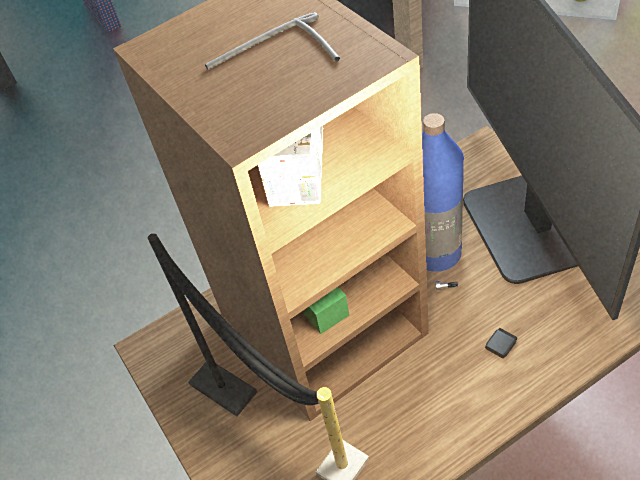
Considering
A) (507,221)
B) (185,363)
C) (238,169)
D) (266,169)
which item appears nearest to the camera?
(238,169)

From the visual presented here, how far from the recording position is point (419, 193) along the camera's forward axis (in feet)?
3.28

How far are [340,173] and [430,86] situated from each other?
5.981 feet

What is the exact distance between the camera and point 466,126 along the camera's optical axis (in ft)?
8.28

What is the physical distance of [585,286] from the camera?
1.29m

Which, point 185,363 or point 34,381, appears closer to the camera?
point 185,363

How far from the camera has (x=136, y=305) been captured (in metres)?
2.24

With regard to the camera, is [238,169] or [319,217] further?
[319,217]

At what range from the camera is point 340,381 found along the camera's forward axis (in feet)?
4.00

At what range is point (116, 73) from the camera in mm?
2933

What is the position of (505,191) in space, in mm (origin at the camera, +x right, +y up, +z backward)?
(338, 88, -1425)

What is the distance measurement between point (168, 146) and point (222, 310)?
16.99 inches

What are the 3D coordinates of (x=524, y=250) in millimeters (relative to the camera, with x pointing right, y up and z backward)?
(350, -18, -1338)

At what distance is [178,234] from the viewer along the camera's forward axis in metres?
2.39

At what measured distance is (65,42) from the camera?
122.09 inches

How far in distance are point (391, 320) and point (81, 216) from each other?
1510 mm

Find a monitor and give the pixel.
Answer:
[554, 152]

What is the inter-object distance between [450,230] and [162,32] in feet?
1.88
